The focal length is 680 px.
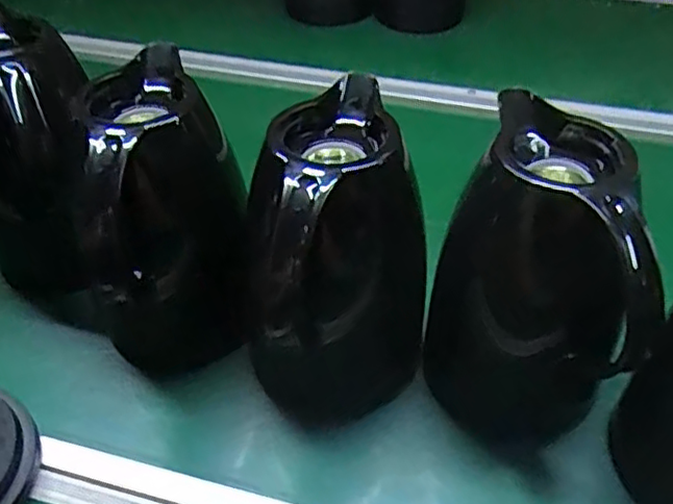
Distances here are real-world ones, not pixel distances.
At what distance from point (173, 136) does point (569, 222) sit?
243mm

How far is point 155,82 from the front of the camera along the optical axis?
458 millimetres

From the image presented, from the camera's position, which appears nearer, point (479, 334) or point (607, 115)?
point (479, 334)

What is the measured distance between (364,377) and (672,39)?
65.6cm

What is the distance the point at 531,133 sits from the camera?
16.47 inches

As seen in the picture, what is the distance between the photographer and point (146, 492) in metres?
0.44

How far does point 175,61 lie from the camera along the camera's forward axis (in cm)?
45.8

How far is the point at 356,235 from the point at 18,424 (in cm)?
25.5

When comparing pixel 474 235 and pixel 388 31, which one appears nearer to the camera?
pixel 474 235

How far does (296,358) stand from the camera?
19.21 inches

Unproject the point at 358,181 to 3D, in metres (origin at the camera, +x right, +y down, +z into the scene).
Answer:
(0.013, -0.040, 0.382)

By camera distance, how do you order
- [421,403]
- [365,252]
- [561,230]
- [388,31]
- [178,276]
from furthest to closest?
[388,31] → [178,276] → [421,403] → [365,252] → [561,230]

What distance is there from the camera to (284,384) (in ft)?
1.63

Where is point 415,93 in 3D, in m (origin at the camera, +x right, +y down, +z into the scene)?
(0.082, -0.165, 0.704)

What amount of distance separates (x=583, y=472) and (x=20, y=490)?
1.202 feet

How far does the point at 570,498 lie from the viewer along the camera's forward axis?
0.45 meters

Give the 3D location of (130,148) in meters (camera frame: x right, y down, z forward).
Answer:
(-0.122, -0.062, 0.402)

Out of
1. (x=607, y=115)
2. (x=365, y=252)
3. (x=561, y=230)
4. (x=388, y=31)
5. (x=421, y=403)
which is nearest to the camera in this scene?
(x=561, y=230)

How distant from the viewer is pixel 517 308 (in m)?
0.44

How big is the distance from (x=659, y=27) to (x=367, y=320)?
2.100 feet

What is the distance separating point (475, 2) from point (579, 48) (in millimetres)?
156

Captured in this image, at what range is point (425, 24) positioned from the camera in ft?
3.00

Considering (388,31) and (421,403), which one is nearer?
(421,403)
